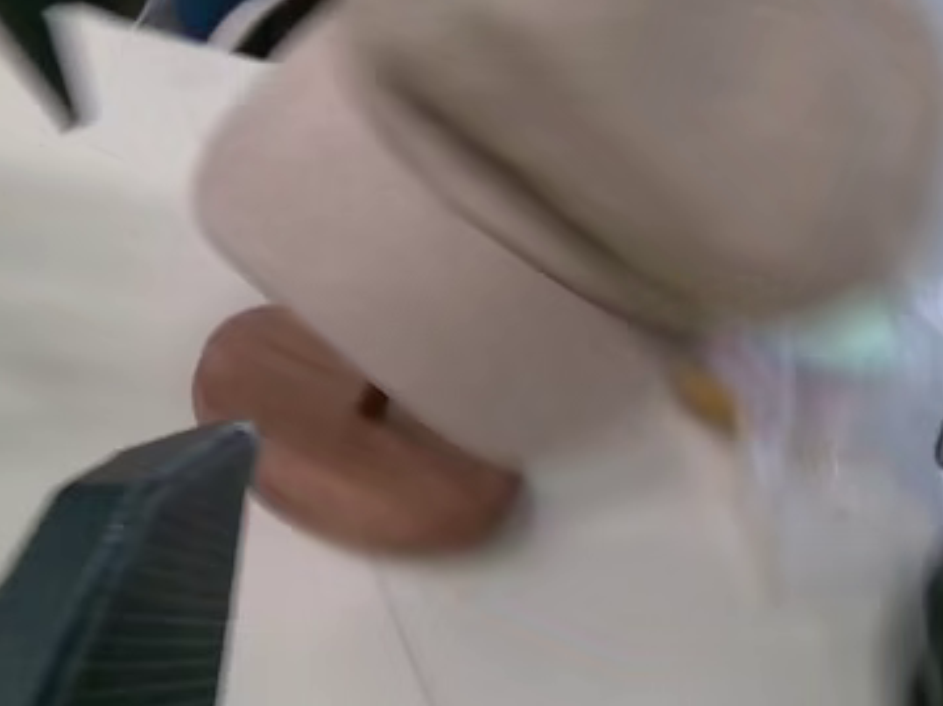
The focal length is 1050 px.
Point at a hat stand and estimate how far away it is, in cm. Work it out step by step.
Position in the image: (350, 471)
Edges: (203, 355), (473, 547)
Size in the image = √((473 - 203)² + (547 - 355)²) = 331 px
Actual size ≈ 13.2 cm
Depth = focal length × actual size / size in the image = 1050 × 13.2 / 331 = 41.9 cm
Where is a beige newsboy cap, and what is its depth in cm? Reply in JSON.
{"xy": [613, 103], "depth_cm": 26.1}
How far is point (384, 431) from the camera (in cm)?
43.0
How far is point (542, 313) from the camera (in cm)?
30.7
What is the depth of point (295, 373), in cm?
43.1
